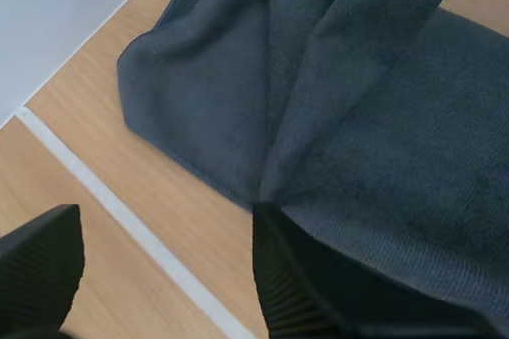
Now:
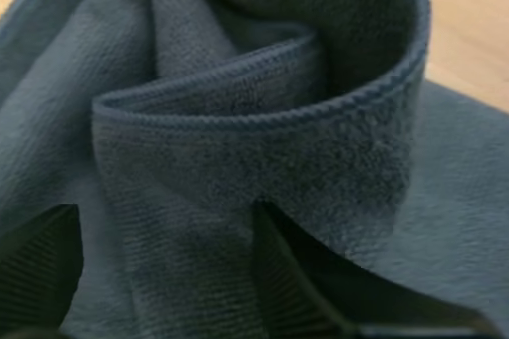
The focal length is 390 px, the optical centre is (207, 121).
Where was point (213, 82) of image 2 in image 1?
out of view
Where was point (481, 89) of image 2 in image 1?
[455, 3]
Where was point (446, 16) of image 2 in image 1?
out of view
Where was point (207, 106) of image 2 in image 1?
out of view
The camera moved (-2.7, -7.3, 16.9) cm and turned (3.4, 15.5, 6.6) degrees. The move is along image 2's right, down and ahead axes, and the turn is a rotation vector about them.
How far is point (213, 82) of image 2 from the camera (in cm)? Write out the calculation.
Same point in image 1: out of view, so can't triangulate
Estimated depth ≈ 11.8 cm
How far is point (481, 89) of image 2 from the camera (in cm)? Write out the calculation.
Same point in image 1: (455, 3)
Lens distortion: small
Corrected for the turn = (455, 3) rotated by (-3.4, -15.5, -6.6) degrees = (312, 21)
Shift in x = 312 - 481 = -169 px
Pixels from centre = 312 - 207 = 105 px
Depth = (focal length · move right - pixels from centre · move ahead) / shift = (390 · (-2.7) - 105 · 16.9) / (-169) = (-1053 - 1774.5) / (-169) = -2827.5 / (-169) = 16.7 cm
